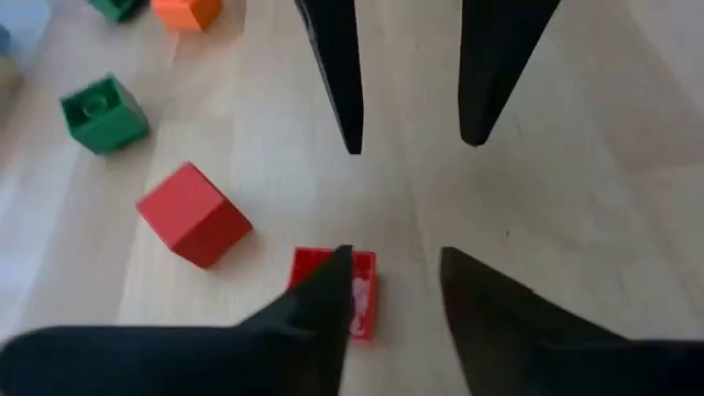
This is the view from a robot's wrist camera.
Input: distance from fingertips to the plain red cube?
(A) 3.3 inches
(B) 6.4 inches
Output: A
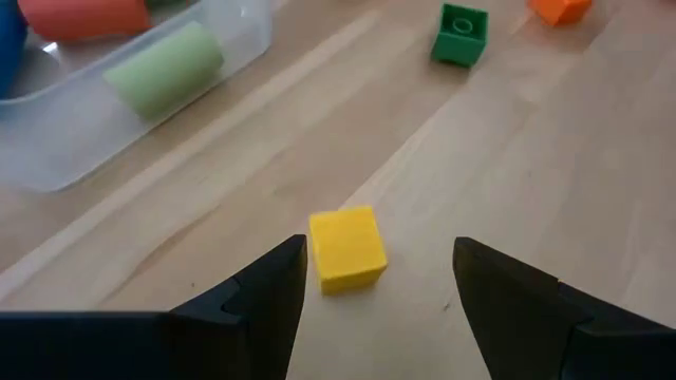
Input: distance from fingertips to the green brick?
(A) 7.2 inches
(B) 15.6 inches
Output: A
